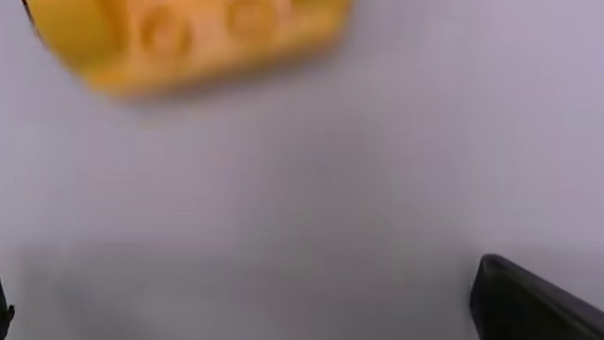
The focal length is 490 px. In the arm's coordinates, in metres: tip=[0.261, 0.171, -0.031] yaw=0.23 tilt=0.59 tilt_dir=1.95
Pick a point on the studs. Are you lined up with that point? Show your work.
Studs: pixel (249, 12)
Spot straight below the gripper: (243, 275)
Offset right in the picture ≈ 0.004 m
Offset up in the picture ≈ 0.051 m
Picture right, in the arm's axes = (cos(yaw), sin(yaw)) = (cos(0.23), sin(0.23)) = (0.974, 0.228)
Picture up, in the arm's axes = (-sin(yaw), cos(yaw)) = (-0.228, 0.974)
Move = offset right × picture right + offset up × picture up = 0.004 × (0.974, 0.228) + 0.051 × (-0.228, 0.974) = (-0.008, 0.051) m
New position = tip + move = (0.261, 0.171) + (-0.008, 0.051) = (0.253, 0.222) m
Length of the move = √((-0.008)² + 0.051²) = 0.052 m
Lined up (within 0.02 m)? 0.052 ≥ 0.02, so no
